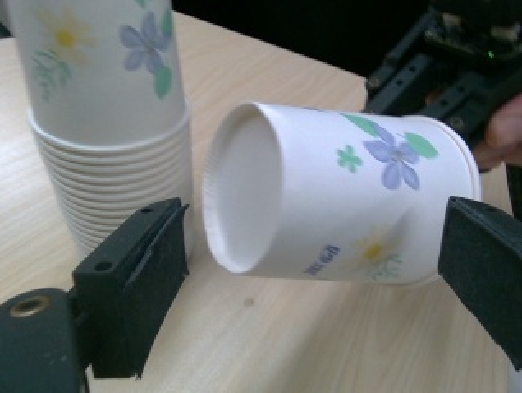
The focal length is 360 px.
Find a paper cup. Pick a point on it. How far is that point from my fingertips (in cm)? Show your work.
Where the fingertips would meet: at (309, 219), depth ≈ 11.4 cm
Paper cup: at (330, 183), depth ≈ 10.3 cm
Ahead = object depth - fingertip depth = 10.3 - 11.4 = -1.1 cm
Right of the fingertips ≈ 0.5 cm
Down from the fingertips ≈ -1.1 cm
Distance = √(ahead² + right² + down²) = √((-1.1)² + 0.5² + (-1.1)²) = 1.6 cm
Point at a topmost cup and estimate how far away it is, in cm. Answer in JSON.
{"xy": [96, 43], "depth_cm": 12.7}
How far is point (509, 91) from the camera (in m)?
0.16
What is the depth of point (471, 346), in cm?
22.1
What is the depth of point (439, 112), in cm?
16.1
